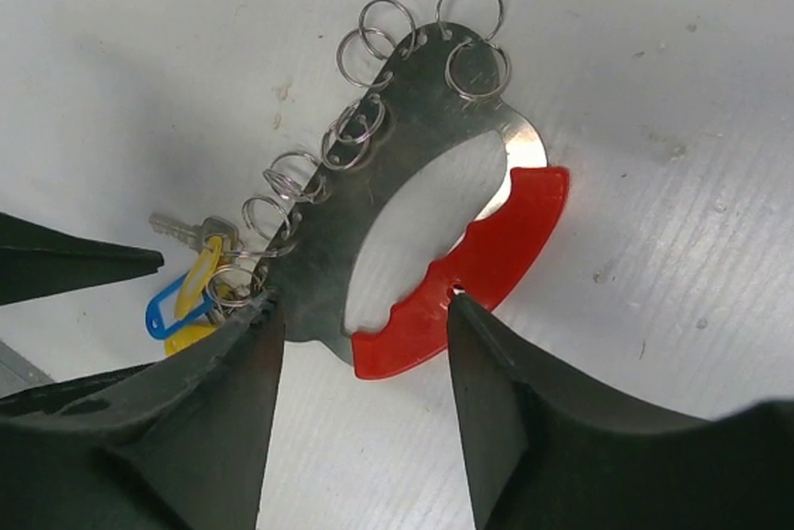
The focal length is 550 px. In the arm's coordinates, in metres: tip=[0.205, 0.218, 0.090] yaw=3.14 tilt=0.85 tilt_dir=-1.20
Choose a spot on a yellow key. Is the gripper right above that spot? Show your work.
Yellow key: at (206, 263)
Spot straight below the gripper: (438, 266)
Offset right in the image ≈ -0.110 m
Offset up in the image ≈ -0.005 m
Image right, in the arm's axes = (cos(yaw), sin(yaw)) = (cos(3.14), sin(3.14)) = (-1.000, 0.002)
Image up, in the arm's axes = (-sin(yaw), cos(yaw)) = (-0.002, -1.000)
Move = offset right × image right + offset up × image up = -0.110 × (-1.000, 0.002) + (-0.005) × (-0.002, -1.000) = (0.110, 0.005) m
Target = tip + move = (0.205, 0.218) + (0.110, 0.005) = (0.315, 0.223) m
Distance to move = √(0.110² + 0.005²) = 0.110 m
Lined up (within 0.02 m)? 0.110 ≥ 0.02, so no
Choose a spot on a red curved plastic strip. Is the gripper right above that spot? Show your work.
Red curved plastic strip: at (502, 243)
Spot straight below the gripper: (438, 266)
Offset right in the image ≈ 0.025 m
Offset up in the image ≈ 0.010 m
Image right, in the arm's axes = (cos(yaw), sin(yaw)) = (cos(3.14), sin(3.14)) = (-1.000, 0.002)
Image up, in the arm's axes = (-sin(yaw), cos(yaw)) = (-0.002, -1.000)
Move = offset right × image right + offset up × image up = 0.025 × (-1.000, 0.002) + 0.010 × (-0.002, -1.000) = (-0.025, -0.010) m
Target = tip + move = (0.205, 0.218) + (-0.025, -0.010) = (0.180, 0.208) m
Distance to move = √((-0.025)² + (-0.010)²) = 0.027 m
Lined up (within 0.02 m)? 0.027 ≥ 0.02, so no
